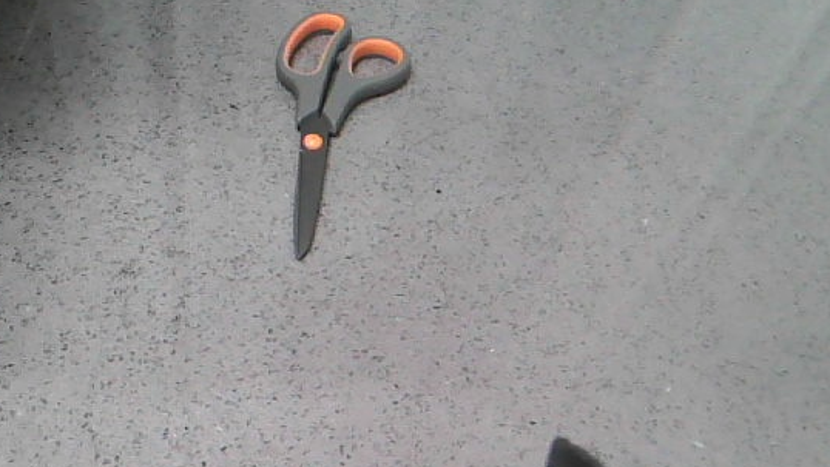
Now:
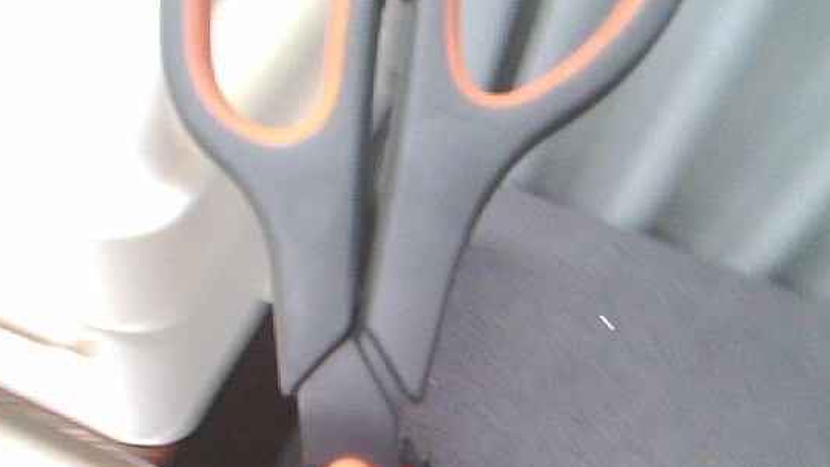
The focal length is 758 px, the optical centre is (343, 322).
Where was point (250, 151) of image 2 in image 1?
moved
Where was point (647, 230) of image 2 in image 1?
out of view
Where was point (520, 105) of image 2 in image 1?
moved
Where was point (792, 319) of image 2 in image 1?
out of view
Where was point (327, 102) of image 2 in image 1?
moved
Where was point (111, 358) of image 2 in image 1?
out of view
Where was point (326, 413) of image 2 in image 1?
moved
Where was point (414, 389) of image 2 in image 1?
moved
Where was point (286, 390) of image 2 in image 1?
moved
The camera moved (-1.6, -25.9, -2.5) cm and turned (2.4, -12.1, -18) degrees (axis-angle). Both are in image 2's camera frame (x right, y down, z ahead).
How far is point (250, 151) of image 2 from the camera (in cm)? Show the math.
Same point in image 1: it moved, so can't triangulate
Estimated depth ≈ 9.7 cm
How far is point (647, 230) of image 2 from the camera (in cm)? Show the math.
Same point in image 1: out of view, so can't triangulate
Estimated depth ≈ 67.3 cm
